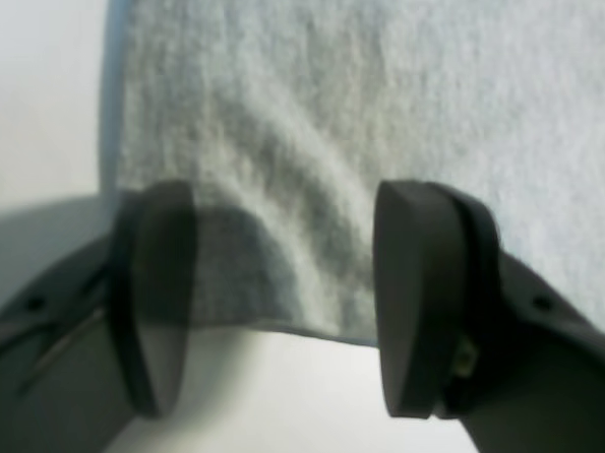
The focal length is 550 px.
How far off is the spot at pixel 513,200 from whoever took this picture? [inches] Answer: 6.5
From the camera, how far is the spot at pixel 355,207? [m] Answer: 0.137
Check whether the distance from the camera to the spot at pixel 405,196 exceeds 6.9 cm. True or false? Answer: true
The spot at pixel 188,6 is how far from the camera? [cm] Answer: 12.4
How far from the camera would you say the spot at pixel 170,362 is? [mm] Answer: 93
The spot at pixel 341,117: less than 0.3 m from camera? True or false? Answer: true
